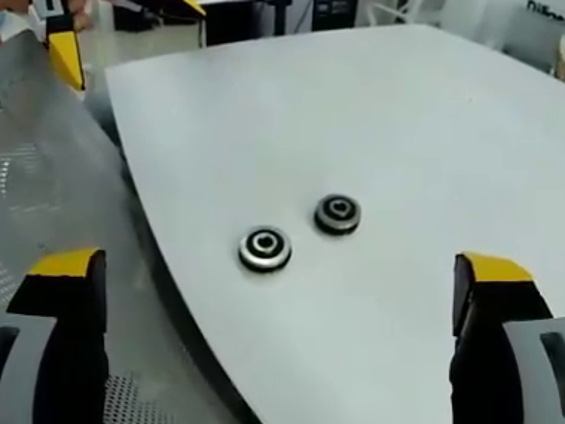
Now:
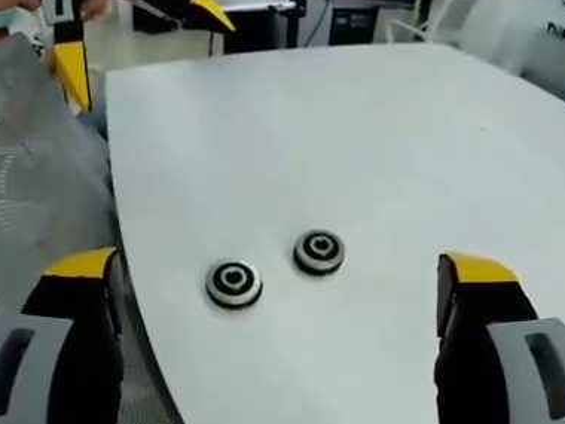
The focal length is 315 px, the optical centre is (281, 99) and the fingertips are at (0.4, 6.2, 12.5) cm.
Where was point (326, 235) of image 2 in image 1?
[343, 199]
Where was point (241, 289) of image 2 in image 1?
[272, 253]
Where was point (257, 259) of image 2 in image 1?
[283, 224]
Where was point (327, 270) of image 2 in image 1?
[347, 229]
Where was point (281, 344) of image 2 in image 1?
[315, 300]
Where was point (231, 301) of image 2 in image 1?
[263, 264]
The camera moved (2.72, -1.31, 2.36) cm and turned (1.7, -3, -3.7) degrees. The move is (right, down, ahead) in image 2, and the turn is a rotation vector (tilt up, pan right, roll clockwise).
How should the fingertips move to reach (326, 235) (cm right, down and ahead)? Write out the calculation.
In image 1: (343, 199)
Lens distortion: small
Corrected for the turn = (343, 199) rotated by (-1.7, 3, 3.7) degrees = (354, 215)
Parallax in x = 354 − 326 = 28 px
Pixels from centre = 354 − 281 = 73 px
Depth = (focal length × move right − pixels from centre × move ahead) ÷ parallax = (315 × 2.72 − 73 × 2.36) ÷ 28 = (856.8 − 172.28) ÷ 28 = 684.52 ÷ 28 = 24.4 cm
Right of the camera ≈ 3.8 cm
Down from the camera ≈ 11.4 cm
Offset = (right, down, depth) − fingertips = (3.8, 11.4, 24.4) − (0.4, 6.2, 12.5) = (3.4, 5.2, 11.9) cm
Is that point where the fingertips would close? no
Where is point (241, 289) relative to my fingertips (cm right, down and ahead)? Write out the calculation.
In image 1: (272, 253)
Lens distortion: too large to triangulate
Depth by eye ≈ 20.1 cm
Right of the camera ≈ -2.9 cm
Down from the camera ≈ 14.0 cm
Offset = (right, down, depth) − fingertips = (-2.9, 14.0, 20.1) − (0.4, 6.2, 12.5) = (-3.3, 7.8, 7.6) cm
Is that point where the fingertips would close? no
